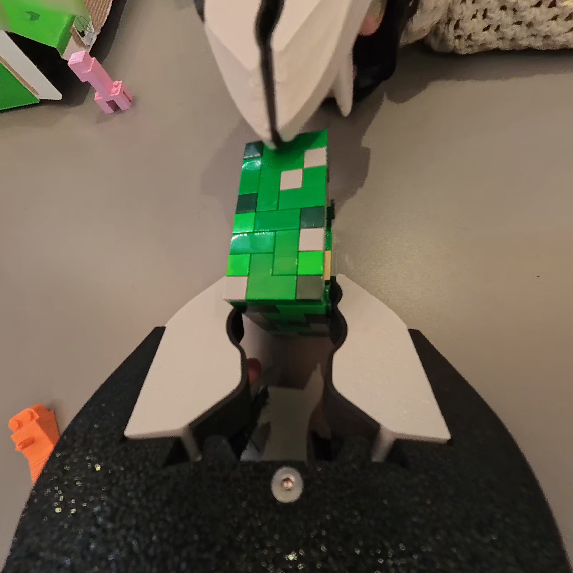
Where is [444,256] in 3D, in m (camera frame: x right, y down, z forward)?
(0.083, -0.015, 0.143)

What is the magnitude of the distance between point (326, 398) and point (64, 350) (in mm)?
178

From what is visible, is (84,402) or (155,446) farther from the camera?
(84,402)

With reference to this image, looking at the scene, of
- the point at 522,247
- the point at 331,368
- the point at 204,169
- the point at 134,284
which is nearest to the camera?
the point at 331,368

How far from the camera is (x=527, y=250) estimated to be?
13.6 cm

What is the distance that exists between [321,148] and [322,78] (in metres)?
0.02

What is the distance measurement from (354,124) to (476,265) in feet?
0.40

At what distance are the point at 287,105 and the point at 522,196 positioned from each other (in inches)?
5.41

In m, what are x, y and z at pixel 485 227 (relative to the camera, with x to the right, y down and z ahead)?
(0.105, -0.030, 0.144)

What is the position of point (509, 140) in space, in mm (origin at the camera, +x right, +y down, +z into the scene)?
(128, -83, 159)

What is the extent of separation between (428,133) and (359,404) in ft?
0.58

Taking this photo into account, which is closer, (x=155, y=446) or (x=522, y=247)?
(x=155, y=446)

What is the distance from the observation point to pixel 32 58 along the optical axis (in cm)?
23.5

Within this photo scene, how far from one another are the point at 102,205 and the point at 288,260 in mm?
192

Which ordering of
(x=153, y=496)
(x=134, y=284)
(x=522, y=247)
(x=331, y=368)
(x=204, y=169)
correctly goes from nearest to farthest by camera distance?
(x=153, y=496), (x=331, y=368), (x=522, y=247), (x=134, y=284), (x=204, y=169)

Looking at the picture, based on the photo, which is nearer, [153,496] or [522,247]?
[153,496]

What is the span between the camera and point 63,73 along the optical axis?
11.21 inches

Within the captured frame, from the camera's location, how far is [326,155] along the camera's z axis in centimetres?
9.7

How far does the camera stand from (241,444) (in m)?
0.13

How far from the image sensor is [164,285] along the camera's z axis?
0.560ft

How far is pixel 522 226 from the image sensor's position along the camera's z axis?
140 millimetres

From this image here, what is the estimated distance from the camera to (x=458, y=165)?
160mm

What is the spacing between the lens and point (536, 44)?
170 millimetres
